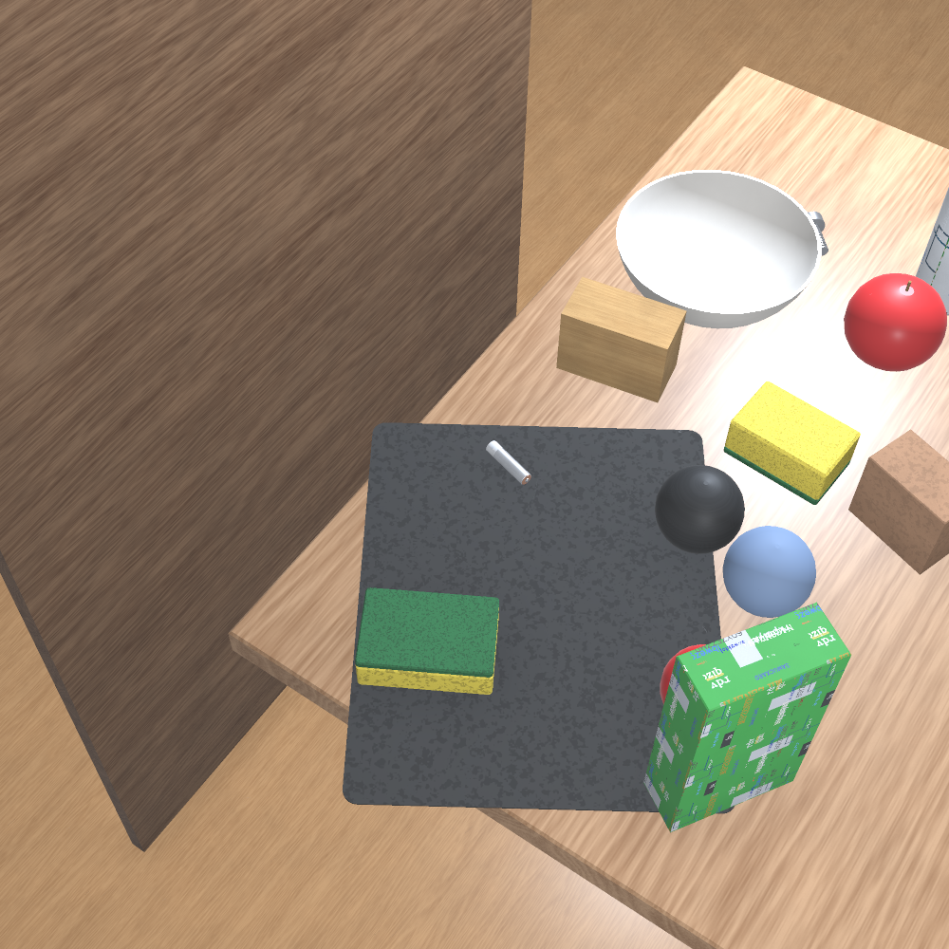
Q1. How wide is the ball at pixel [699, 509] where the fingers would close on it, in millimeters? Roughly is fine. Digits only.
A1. 65

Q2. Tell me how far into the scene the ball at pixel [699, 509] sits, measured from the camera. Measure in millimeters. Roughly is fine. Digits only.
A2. 1015

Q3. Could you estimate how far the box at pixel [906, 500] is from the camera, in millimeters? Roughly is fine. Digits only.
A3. 1025

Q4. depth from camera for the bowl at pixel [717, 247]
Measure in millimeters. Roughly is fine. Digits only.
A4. 1254

